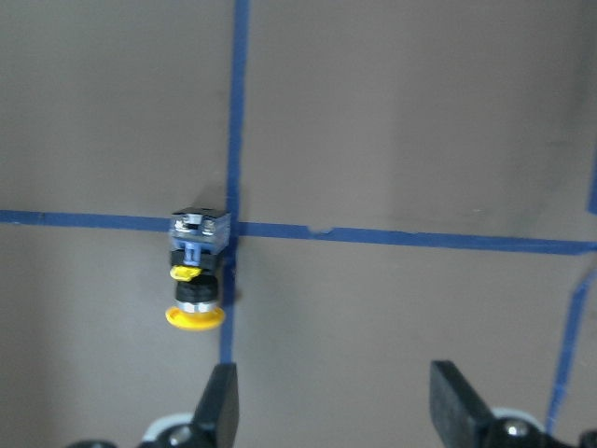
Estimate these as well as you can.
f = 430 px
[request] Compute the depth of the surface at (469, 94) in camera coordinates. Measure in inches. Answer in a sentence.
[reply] The camera sees the surface at (469, 94) at a depth of 11.0 in.
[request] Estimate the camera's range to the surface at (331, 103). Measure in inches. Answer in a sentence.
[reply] From the lens, the surface at (331, 103) is about 11.2 in away.
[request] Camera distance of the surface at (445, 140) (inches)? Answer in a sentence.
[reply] Measured from the camera, the surface at (445, 140) is 11.2 in away.
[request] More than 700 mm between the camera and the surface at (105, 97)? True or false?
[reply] False
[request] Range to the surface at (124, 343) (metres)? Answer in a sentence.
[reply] The surface at (124, 343) has a depth from the camera of 0.325 m.
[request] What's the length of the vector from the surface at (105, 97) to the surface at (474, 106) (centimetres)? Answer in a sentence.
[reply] The distance separating the surface at (105, 97) and the surface at (474, 106) is roughly 24.6 cm.
